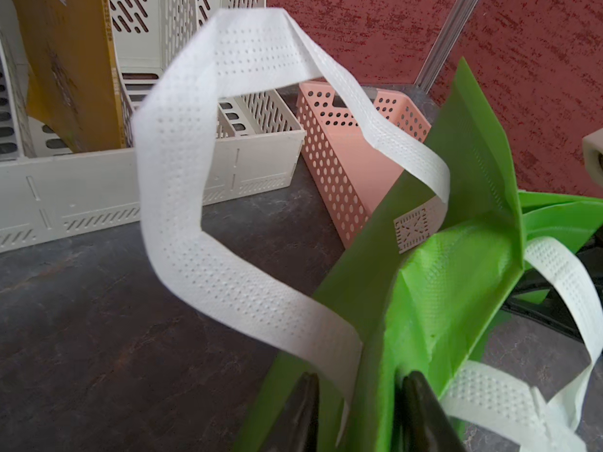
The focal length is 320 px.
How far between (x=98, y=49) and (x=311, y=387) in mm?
261

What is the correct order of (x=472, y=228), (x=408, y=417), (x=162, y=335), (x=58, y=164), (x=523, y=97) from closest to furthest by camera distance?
(x=408, y=417) < (x=472, y=228) < (x=58, y=164) < (x=162, y=335) < (x=523, y=97)

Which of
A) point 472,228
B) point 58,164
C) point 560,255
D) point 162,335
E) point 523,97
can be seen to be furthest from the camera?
point 523,97

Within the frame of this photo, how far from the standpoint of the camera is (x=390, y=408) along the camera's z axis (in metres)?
0.079

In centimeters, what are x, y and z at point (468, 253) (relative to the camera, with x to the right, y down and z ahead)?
(5.9, 0.9, 10.6)

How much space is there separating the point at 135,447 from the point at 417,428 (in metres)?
0.259

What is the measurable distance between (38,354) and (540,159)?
0.833 m

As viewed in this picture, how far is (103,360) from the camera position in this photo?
293 mm

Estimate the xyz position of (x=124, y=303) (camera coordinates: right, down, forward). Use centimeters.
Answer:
(-14.8, 6.2, 32.1)

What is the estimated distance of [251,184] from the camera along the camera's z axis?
0.413 metres

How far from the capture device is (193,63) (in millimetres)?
90

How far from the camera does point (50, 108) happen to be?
1.260 ft

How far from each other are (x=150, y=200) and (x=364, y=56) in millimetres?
712

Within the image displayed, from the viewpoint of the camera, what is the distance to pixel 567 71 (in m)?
0.552

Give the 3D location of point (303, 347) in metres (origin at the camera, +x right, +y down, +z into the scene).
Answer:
(0.001, 0.033, 0.099)

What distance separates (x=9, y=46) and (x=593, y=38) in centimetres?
86.2

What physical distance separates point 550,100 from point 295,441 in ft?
2.606

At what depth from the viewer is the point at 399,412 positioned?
0.270 feet

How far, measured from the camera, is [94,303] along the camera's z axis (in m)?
0.316

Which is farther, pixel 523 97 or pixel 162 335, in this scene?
pixel 523 97

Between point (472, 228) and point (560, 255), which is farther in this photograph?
point (560, 255)

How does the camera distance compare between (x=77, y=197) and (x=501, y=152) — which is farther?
(x=77, y=197)

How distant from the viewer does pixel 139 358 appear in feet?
0.980
